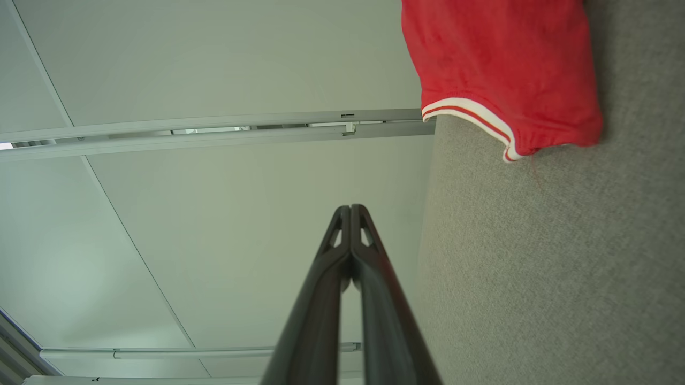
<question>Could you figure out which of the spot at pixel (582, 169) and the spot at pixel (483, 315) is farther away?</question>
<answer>spot at pixel (483, 315)</answer>
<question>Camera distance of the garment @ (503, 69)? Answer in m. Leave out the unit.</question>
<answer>0.142</answer>
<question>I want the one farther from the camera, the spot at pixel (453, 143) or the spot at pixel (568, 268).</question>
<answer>spot at pixel (453, 143)</answer>
